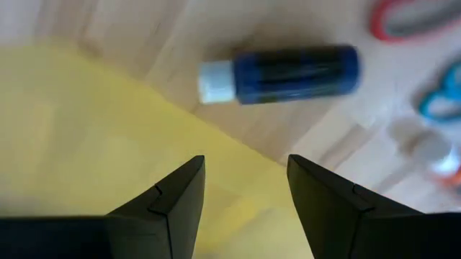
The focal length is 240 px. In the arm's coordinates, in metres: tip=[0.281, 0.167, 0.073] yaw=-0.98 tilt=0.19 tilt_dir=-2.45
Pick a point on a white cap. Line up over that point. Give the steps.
White cap: at (217, 82)
Going straight down, the gripper lands at: (241, 96)
Gap right in the image ≈ -0.017 m
Gap up in the image ≈ 0.021 m
Image right, in the arm's axes = (cos(yaw), sin(yaw)) = (cos(-0.98), sin(-0.98)) = (0.557, -0.830)
Image up, in the arm's axes = (-sin(yaw), cos(yaw)) = (0.830, 0.557)
Move = gap right × image right + gap up × image up = -0.017 × (0.557, -0.830) + 0.021 × (0.830, 0.557) = (0.008, 0.026) m
Target = tip + move = (0.281, 0.167) + (0.008, 0.026) = (0.289, 0.193) m
Distance to move = √(0.008² + 0.026²) = 0.027 m
Lined up before the move (within 0.02 m)? 0.027 ≥ 0.02, so no
